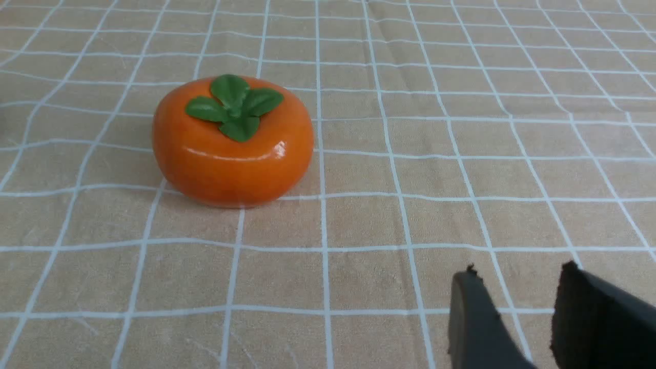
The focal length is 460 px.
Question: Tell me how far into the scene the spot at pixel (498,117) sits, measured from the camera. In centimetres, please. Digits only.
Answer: 37

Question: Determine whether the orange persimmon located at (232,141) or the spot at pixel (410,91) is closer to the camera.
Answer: orange persimmon located at (232,141)

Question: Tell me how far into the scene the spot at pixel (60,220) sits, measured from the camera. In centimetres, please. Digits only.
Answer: 27

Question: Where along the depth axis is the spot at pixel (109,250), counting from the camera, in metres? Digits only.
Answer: 0.25

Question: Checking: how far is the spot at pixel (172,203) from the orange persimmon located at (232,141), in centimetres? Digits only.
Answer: 7

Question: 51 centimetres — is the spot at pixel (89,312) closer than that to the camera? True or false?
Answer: true

